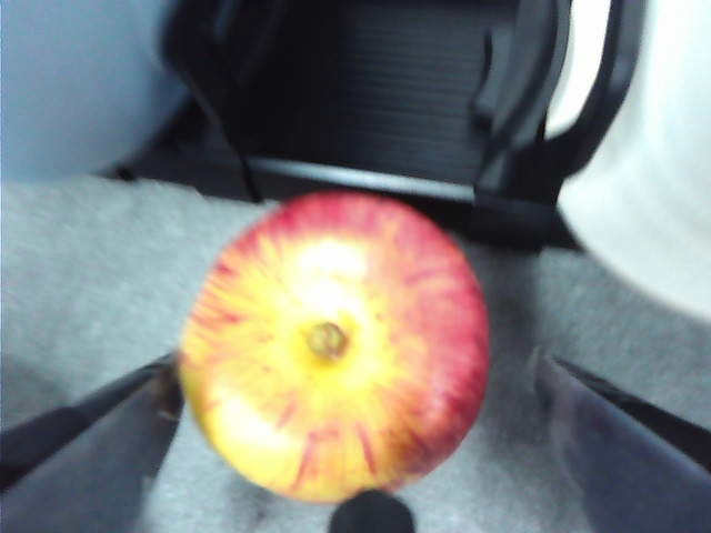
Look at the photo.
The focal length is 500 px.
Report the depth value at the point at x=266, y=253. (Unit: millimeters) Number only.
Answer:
106
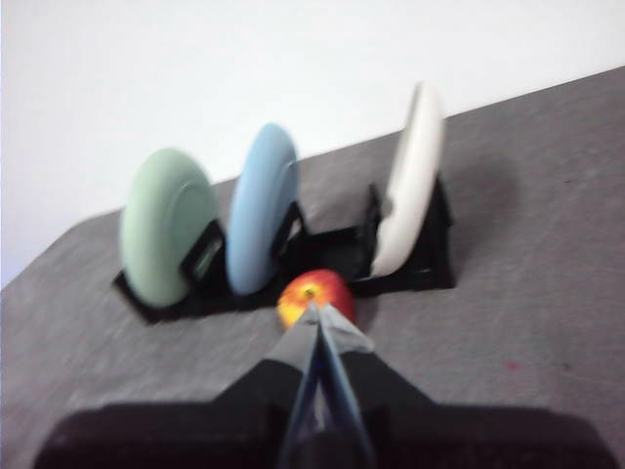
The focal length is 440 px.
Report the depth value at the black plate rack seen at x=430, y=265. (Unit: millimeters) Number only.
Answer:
435
